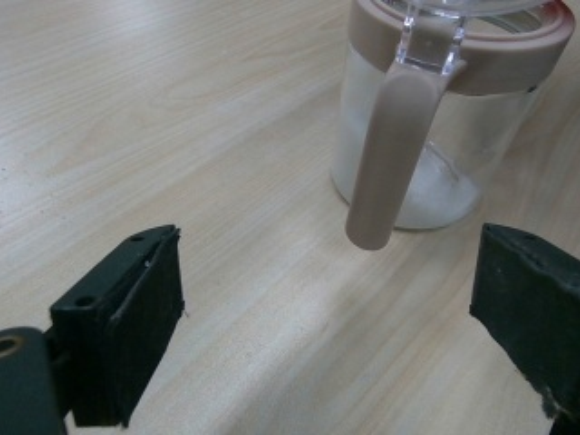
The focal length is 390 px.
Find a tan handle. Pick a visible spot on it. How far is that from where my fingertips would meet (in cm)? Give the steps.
Where the fingertips would meet: at (330, 243), depth ≈ 11.4 cm
Tan handle: at (414, 86), depth ≈ 11.1 cm
Ahead = object depth - fingertip depth = 11.1 - 11.4 = -0.3 cm
Right of the fingertips ≈ 2.3 cm
Down from the fingertips ≈ -4.5 cm
Straight-line distance = √(ahead² + right² + down²) = √((-0.3)² + 2.3² + (-4.5)²) = 5.1 cm
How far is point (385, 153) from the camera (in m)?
0.123
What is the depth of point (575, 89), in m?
0.284
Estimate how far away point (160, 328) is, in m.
0.086
